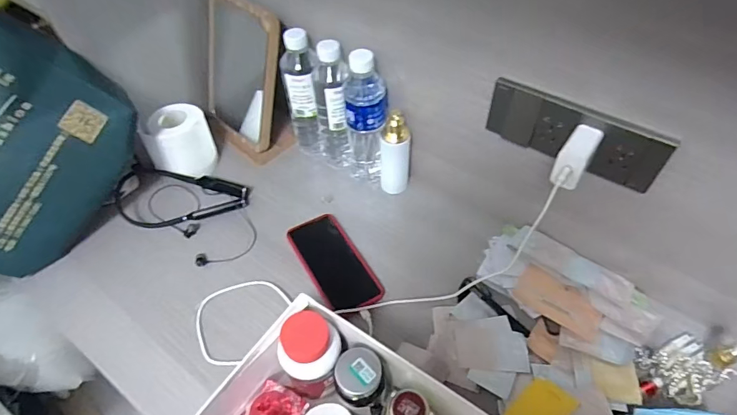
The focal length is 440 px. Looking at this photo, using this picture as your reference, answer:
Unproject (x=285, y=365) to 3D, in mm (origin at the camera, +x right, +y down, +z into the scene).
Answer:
(-89, 168, 471)

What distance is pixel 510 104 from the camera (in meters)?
0.523

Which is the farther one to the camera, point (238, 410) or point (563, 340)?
point (563, 340)

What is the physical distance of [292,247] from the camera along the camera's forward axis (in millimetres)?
659

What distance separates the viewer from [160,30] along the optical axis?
68.0cm

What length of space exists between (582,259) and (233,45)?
28.85 inches

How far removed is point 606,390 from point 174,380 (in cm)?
50.8

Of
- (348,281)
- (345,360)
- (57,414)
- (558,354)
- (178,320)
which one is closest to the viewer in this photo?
(345,360)

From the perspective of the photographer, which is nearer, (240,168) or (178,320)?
(178,320)

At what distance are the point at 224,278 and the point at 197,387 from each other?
15.5 centimetres

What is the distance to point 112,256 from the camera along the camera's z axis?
0.666 m

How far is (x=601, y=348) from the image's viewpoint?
1.738 ft

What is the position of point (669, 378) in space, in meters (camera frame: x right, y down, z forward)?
(0.349, 0.198, 0.515)

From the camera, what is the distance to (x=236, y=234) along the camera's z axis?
2.236ft

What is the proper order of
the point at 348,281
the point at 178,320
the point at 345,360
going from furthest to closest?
the point at 348,281, the point at 178,320, the point at 345,360

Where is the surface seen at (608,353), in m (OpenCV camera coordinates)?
(0.283, 0.172, 0.524)

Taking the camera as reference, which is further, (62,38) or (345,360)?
(62,38)

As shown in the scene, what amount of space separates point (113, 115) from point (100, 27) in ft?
0.397

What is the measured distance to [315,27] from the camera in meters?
0.657

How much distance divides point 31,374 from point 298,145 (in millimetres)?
765

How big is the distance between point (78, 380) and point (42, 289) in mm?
586

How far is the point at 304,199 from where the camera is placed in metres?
0.721

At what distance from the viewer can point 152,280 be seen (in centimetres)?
64.1
